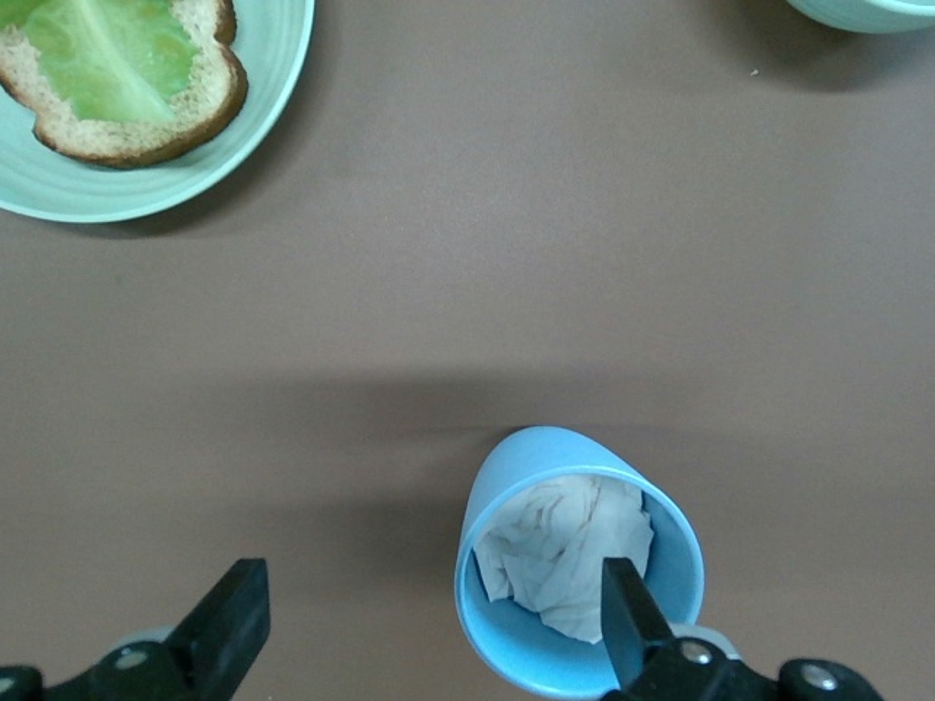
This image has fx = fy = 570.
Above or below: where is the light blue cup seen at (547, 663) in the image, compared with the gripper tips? Below.
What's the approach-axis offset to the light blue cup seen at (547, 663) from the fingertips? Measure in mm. Around 28 millimetres.
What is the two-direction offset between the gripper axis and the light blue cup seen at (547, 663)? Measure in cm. 3.6 centimetres right; 4.7 centimetres down.
